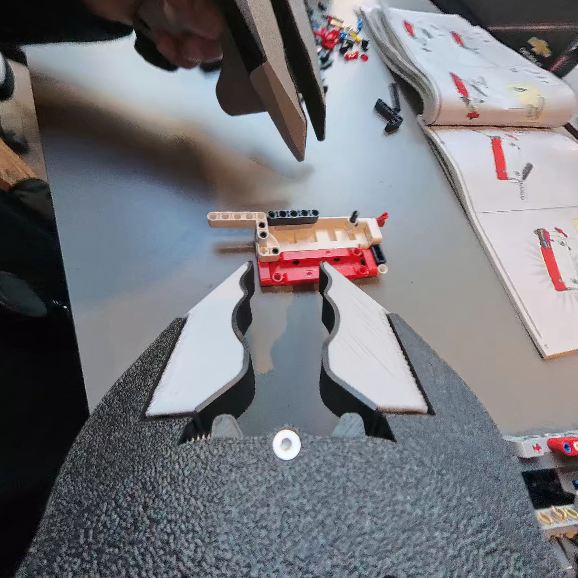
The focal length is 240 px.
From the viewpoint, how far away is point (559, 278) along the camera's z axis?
0.219 metres

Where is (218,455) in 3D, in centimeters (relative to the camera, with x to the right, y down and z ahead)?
(-1.4, 3.4, 5.0)

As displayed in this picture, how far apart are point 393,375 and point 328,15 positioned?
0.472 m

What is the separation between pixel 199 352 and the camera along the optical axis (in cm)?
7.8

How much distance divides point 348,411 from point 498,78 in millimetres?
447

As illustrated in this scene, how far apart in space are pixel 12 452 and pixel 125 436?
0.132m

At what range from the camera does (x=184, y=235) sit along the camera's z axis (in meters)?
0.179

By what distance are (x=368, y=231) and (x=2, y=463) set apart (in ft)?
0.827

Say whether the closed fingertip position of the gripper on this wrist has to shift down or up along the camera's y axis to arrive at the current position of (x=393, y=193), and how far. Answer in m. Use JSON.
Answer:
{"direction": "up", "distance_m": 0.076}

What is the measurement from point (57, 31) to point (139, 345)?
0.805 ft

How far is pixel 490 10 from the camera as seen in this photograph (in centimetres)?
39.6

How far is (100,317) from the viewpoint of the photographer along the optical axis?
14.8 cm

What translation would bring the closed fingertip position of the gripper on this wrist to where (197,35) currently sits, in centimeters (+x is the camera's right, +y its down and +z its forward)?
(-6.3, -16.2, 1.5)

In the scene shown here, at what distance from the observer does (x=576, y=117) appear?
343 millimetres

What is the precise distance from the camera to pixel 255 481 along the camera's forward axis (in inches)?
1.81

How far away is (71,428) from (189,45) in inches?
10.56

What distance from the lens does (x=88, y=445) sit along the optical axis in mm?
55

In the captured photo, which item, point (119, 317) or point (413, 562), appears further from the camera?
point (119, 317)

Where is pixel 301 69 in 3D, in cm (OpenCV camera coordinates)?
(1.0, -16.5, 18.3)

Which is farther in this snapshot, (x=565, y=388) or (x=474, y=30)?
(x=474, y=30)

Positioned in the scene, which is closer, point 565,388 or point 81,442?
point 81,442

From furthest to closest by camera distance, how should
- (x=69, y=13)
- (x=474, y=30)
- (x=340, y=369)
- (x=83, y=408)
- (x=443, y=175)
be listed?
(x=474, y=30) > (x=443, y=175) > (x=69, y=13) > (x=83, y=408) > (x=340, y=369)

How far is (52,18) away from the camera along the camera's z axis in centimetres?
17.3

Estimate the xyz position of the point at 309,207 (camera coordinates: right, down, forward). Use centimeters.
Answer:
(1.8, -7.0, 20.7)

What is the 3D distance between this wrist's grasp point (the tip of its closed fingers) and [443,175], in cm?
21.3

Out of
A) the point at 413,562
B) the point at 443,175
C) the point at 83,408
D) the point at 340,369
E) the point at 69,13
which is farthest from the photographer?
the point at 443,175

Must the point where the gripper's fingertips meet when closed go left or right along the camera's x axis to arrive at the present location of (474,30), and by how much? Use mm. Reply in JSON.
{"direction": "right", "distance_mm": 288}
